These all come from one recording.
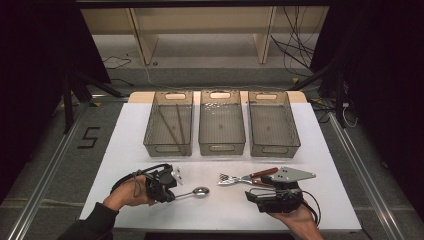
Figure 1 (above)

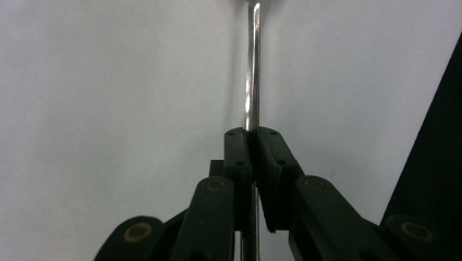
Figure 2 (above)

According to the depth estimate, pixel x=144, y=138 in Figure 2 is 5 inches from the camera.
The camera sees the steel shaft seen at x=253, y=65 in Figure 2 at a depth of 5 inches.
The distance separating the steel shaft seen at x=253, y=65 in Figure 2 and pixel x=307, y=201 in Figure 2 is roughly 3 inches.
